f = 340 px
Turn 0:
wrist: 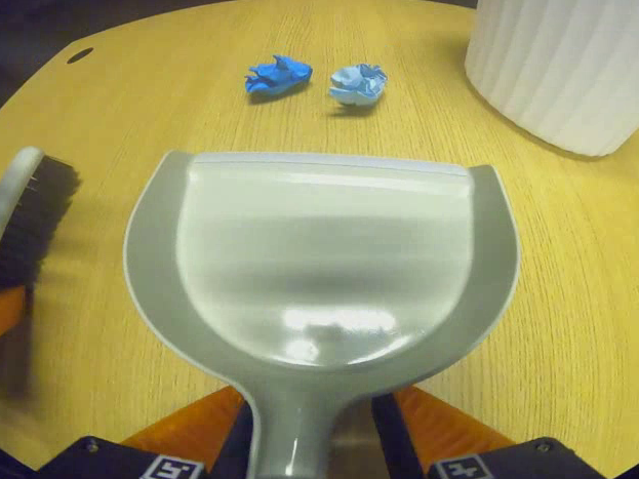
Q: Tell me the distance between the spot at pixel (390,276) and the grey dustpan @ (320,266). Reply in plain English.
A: Estimated: 3 centimeters.
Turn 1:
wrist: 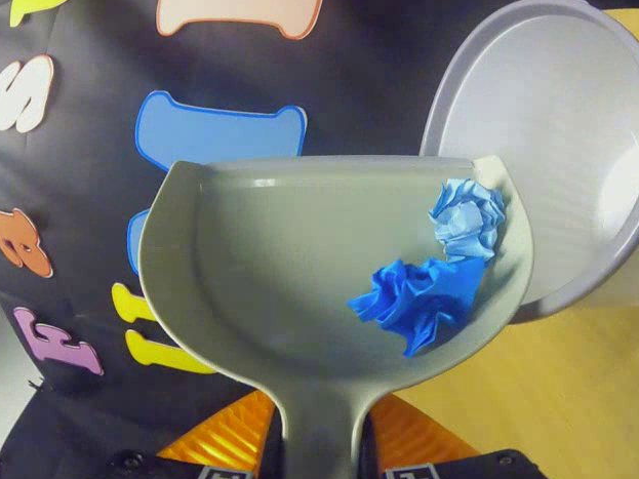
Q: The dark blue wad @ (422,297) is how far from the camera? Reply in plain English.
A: Maybe 14 centimeters.
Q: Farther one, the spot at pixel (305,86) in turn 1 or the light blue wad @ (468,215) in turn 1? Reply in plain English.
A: The spot at pixel (305,86) in turn 1, by depth.
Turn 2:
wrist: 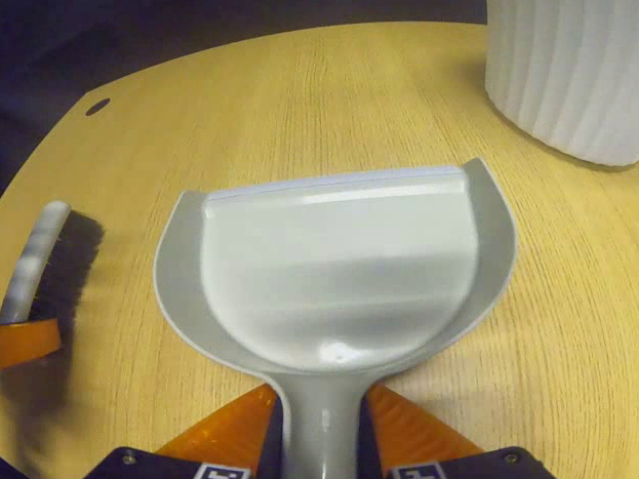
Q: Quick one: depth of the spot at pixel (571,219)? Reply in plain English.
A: The spot at pixel (571,219) sits about 19 centimeters away.
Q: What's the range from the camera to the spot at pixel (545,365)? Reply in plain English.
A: The depth is 14 centimeters.
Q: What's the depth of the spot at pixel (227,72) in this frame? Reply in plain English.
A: Approximately 42 centimeters.
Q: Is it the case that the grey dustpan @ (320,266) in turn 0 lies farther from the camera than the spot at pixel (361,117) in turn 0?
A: nope
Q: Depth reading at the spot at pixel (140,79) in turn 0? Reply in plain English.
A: 32 centimeters or so.
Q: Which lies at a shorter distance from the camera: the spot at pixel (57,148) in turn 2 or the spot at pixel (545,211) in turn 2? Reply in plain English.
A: Going with the spot at pixel (545,211) in turn 2.
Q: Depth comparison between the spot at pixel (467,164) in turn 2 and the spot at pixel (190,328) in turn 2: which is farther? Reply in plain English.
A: The spot at pixel (467,164) in turn 2 is further away.
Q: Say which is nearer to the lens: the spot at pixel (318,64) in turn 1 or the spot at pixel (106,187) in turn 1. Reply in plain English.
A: It looks like the spot at pixel (318,64) in turn 1 is nearer.
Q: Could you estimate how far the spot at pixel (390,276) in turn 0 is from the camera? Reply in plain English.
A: 16 centimeters, roughly.
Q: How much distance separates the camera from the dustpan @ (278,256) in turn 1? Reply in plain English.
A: Approximately 18 centimeters.
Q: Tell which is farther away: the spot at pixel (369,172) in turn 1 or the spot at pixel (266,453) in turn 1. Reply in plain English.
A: It would be the spot at pixel (369,172) in turn 1.
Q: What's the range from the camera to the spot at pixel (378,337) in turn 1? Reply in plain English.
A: It's about 15 centimeters away.
